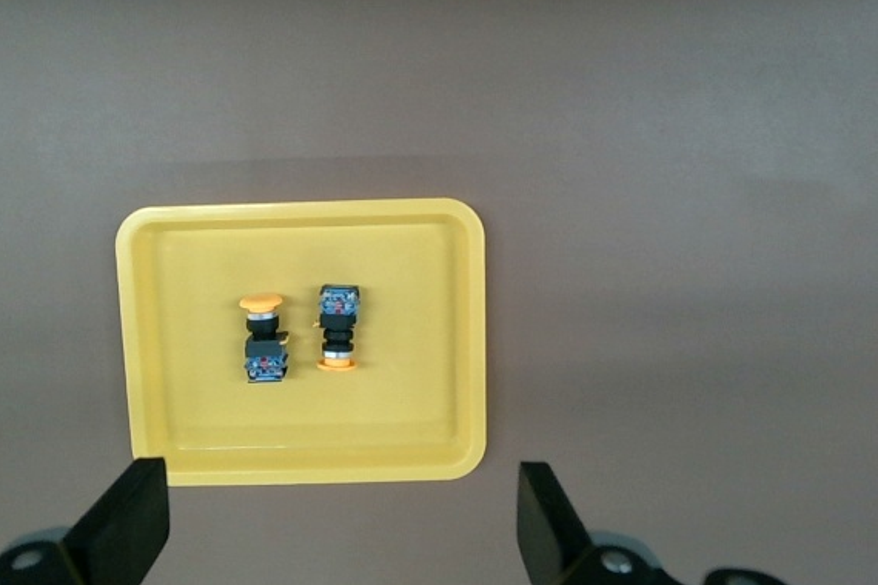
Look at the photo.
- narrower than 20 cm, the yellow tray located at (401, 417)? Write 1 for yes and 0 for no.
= 0
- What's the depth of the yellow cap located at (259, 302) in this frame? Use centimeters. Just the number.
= 54.2
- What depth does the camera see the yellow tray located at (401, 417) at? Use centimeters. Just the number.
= 58.5
